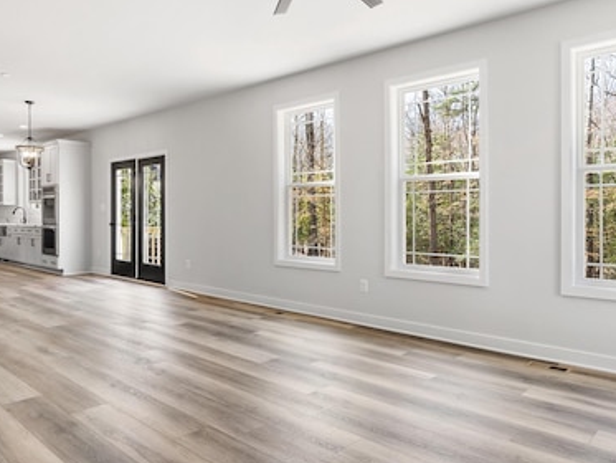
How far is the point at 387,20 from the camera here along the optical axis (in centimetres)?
408

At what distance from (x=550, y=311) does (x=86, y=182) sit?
27.1ft

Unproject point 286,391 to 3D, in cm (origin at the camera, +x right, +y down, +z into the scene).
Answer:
(-14, 99, 312)

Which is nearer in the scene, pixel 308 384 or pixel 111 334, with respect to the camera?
pixel 308 384

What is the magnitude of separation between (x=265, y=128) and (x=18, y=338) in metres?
3.43

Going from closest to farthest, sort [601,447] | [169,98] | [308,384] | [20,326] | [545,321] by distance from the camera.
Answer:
1. [601,447]
2. [308,384]
3. [545,321]
4. [20,326]
5. [169,98]

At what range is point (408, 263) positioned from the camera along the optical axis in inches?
189

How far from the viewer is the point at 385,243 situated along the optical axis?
15.8ft

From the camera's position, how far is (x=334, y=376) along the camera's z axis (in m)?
3.43

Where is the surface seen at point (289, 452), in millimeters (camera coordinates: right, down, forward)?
(-87, 1023, 2340)

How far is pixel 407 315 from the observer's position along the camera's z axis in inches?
184

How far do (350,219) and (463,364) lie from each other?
189 cm

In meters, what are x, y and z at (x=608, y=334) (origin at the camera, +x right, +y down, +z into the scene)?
(2.12, 0.73, 3.60)

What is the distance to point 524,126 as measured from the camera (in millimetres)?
3932

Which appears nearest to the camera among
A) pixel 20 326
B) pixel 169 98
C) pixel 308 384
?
pixel 308 384

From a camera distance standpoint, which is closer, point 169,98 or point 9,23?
point 9,23

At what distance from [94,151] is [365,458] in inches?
333

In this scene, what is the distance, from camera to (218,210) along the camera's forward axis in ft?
21.8

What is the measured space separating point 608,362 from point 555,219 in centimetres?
107

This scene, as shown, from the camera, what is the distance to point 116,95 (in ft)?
21.4

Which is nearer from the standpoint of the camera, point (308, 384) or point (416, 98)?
point (308, 384)

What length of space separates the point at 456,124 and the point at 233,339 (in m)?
2.75

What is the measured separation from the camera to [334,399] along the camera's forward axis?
3.01m
